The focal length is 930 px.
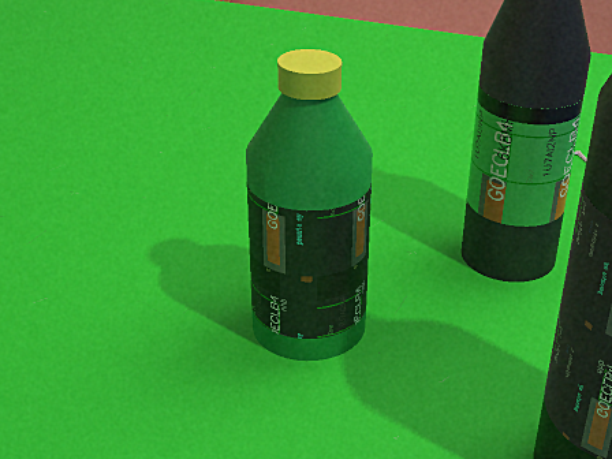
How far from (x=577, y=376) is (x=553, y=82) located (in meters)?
0.181

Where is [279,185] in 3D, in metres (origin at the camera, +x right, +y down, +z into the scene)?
(-0.012, -0.021, 0.444)

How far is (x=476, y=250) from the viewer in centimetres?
56.0

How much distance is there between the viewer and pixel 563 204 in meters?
0.542

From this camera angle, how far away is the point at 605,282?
13.50 inches

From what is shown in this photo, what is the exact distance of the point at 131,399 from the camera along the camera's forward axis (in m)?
0.474

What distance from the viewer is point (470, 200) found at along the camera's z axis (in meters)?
0.553

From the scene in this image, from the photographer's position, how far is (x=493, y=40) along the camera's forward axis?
498 millimetres

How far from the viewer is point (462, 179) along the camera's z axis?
664 millimetres

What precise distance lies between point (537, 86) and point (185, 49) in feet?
1.478

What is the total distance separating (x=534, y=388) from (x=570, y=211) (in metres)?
0.190

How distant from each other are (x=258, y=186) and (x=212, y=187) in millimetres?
203

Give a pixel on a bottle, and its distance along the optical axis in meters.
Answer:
(309, 215), 0.449 meters

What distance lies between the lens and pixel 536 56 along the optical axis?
0.482 meters

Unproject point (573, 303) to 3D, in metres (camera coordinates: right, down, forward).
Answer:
(0.107, 0.030, 0.366)
